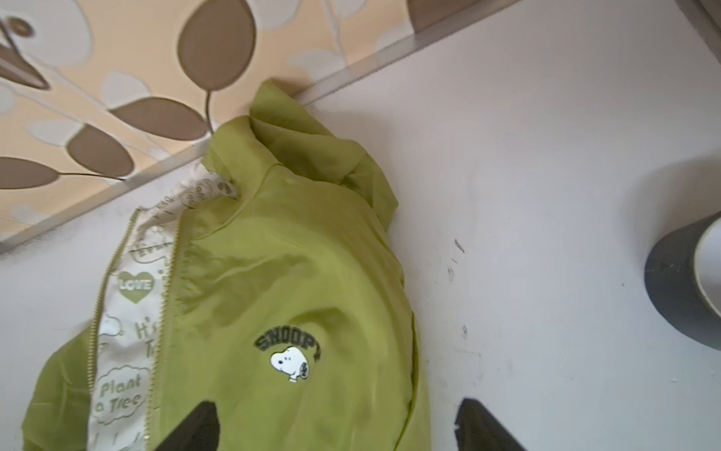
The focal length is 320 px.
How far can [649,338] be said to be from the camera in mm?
241

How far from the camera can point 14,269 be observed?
45.0cm

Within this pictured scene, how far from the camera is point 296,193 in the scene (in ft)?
0.784

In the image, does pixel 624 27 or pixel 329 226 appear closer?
pixel 329 226

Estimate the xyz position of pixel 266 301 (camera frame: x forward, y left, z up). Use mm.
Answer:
(233, 70, -53)

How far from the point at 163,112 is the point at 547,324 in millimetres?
442

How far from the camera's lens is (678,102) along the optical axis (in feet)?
0.909

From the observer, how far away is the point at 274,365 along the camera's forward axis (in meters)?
0.237

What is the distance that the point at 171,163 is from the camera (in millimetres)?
427

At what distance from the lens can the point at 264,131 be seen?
321 mm

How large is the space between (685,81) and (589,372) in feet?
0.756

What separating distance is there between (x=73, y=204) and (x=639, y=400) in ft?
2.262

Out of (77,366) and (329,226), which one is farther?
(77,366)

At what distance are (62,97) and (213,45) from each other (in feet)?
0.552

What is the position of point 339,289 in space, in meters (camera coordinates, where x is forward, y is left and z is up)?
(0.215, 0.014, -0.040)

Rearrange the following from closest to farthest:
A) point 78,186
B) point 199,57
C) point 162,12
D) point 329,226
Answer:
point 329,226 → point 162,12 → point 199,57 → point 78,186

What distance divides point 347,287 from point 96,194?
469 mm

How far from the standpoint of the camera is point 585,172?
28.0cm

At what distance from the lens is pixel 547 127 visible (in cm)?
29.8

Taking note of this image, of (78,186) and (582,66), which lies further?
(78,186)

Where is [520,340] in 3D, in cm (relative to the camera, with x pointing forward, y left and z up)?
(26.1, -12.5, -8.5)

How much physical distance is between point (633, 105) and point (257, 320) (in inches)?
13.51

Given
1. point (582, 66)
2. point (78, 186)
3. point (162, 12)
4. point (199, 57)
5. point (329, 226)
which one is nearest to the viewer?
point (329, 226)
